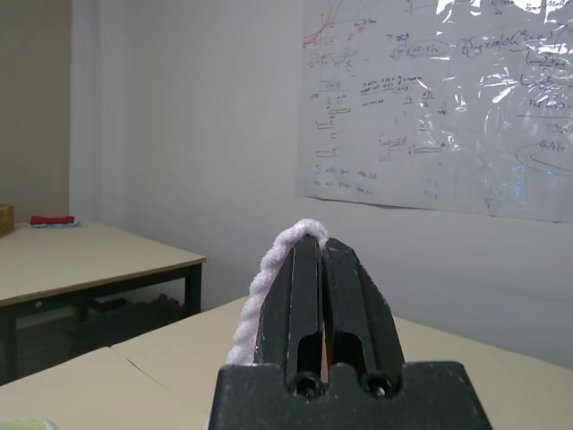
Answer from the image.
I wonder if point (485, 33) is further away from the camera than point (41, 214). nope
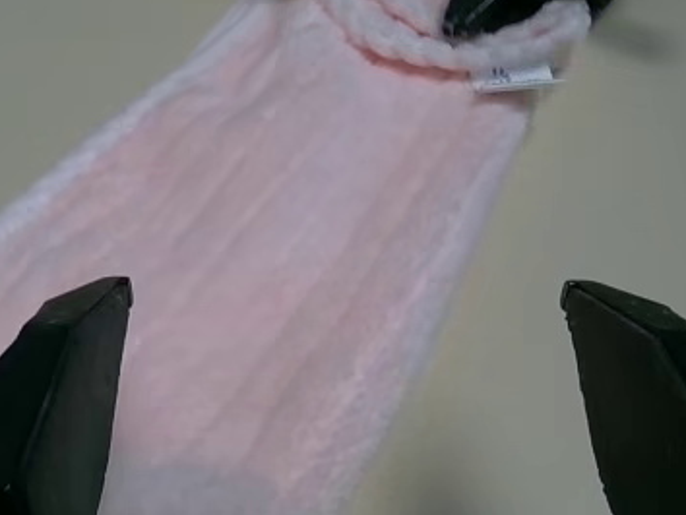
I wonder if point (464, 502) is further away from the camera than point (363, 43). nope
